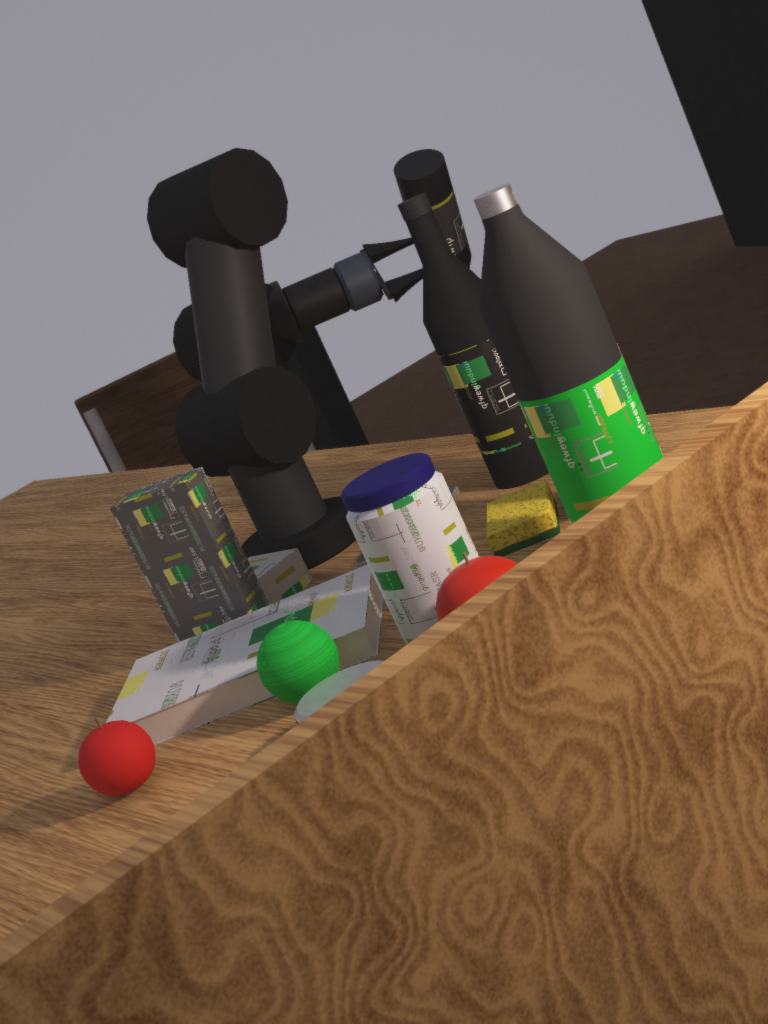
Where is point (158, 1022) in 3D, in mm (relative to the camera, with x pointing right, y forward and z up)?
(-90, 640, -204)

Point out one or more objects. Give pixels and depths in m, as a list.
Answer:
- sponge (521,519): 1.418 m
- bottle (560,358): 1.209 m

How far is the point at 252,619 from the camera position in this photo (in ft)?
4.845

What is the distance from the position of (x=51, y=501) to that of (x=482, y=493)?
1.263 meters

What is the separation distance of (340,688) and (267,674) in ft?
0.328

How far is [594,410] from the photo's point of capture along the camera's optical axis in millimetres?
1220

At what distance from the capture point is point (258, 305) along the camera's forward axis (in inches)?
65.20

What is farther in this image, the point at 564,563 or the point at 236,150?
the point at 236,150

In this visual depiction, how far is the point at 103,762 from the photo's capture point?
1252 millimetres

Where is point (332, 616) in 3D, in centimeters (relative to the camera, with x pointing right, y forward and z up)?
(-4.4, 138.3, -9.0)

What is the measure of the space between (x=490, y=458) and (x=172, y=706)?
0.445m

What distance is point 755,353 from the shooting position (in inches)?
186.03

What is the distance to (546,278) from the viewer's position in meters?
1.197

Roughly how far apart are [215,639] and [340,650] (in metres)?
0.182

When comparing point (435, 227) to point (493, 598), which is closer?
point (493, 598)

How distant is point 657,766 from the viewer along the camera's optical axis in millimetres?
797

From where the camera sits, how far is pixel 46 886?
3.860ft

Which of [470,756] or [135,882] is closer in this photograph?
[135,882]
